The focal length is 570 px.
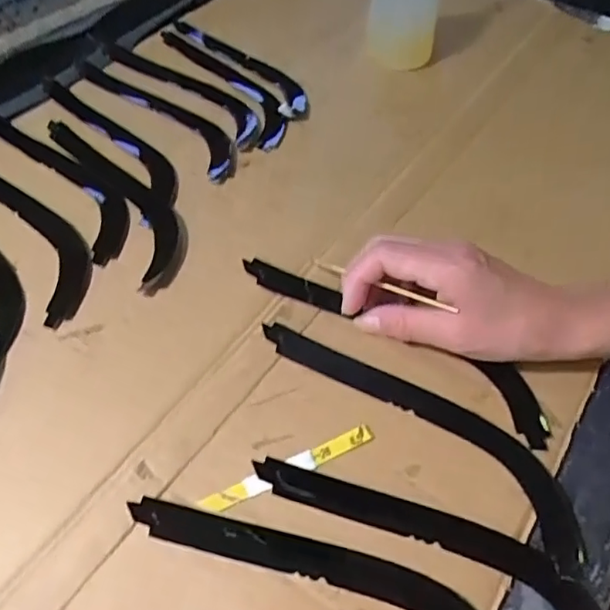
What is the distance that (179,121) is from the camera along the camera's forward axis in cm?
49.0

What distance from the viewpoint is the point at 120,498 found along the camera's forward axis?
0.290m

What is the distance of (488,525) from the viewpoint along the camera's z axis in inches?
11.68

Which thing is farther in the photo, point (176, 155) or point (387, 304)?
point (176, 155)

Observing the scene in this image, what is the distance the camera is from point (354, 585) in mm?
275

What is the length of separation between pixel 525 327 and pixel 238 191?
0.229 meters

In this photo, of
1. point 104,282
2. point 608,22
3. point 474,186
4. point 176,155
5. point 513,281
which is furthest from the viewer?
point 608,22

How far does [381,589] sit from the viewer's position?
0.903 feet

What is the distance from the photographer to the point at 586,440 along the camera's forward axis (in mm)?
334

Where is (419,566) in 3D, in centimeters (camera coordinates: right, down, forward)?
(5.7, 12.9, 28.3)

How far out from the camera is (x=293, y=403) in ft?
1.075

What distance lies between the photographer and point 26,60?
558 millimetres

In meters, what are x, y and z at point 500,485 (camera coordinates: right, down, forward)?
(0.106, 0.097, 0.311)

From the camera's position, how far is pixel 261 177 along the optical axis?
0.451m

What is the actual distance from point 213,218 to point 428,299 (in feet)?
0.559

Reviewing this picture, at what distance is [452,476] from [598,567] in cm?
8.5

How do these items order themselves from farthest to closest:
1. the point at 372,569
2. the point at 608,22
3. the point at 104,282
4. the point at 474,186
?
the point at 608,22 → the point at 474,186 → the point at 104,282 → the point at 372,569

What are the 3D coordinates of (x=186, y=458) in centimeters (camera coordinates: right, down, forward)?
(-6.3, 8.1, 30.4)

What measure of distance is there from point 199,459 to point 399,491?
0.352 feet

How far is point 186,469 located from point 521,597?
7.13 inches

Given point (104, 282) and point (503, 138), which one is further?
point (503, 138)

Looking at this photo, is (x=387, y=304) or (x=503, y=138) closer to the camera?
(x=387, y=304)

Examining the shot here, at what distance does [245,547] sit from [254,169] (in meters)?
0.284
